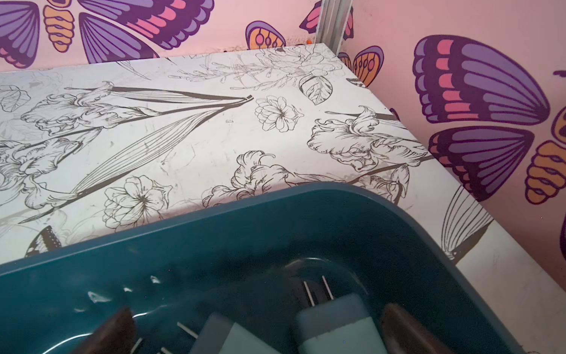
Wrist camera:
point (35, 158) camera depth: 22.4 cm
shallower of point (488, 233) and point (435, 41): Point (488, 233)
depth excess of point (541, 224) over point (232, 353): 12.8 cm
